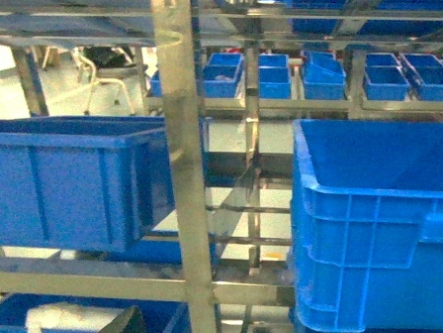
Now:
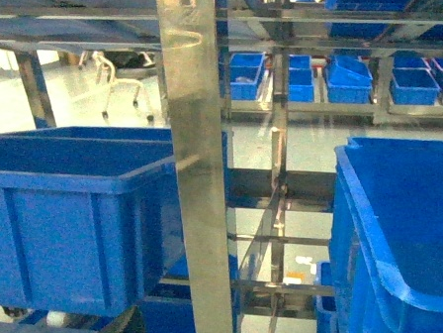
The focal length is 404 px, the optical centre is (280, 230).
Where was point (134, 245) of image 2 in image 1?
[131, 193]
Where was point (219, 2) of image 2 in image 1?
[192, 2]
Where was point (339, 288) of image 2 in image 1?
[295, 227]
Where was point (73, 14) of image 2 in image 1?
[74, 12]
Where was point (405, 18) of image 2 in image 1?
[344, 14]
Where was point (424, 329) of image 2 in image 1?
[328, 208]
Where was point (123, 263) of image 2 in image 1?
[122, 206]
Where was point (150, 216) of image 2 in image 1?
[143, 172]
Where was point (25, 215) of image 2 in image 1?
[44, 168]
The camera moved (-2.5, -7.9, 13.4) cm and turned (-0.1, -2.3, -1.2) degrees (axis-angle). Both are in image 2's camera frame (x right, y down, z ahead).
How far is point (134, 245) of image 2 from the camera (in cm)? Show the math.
Same point in image 1: (131, 193)
Lens distortion: small
Corrected for the turn = (131, 193) rotated by (0.1, 2.3, 1.2) degrees = (150, 190)
Shift in y = 190 − 245 = -55 px
Pixels from centre = 190 − 230 = -40 px
Depth = (focal length × move down − pixels from centre × move ahead) / shift = (404 × (-7.9) − (-40) × 13.4) / (-55) = (-3191.6 − (-536)) / (-55) = -2655.6 / (-55) = 48.3 cm
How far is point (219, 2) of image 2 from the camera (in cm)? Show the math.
Same point in image 1: (192, 2)
Lens distortion: small
Corrected for the turn = (192, 2) rotated by (0.1, 2.3, 1.2) degrees = (214, 1)
Shift in x = 214 − 219 = -5 px, too small to triangulate
Depth ≈ 26.2 cm
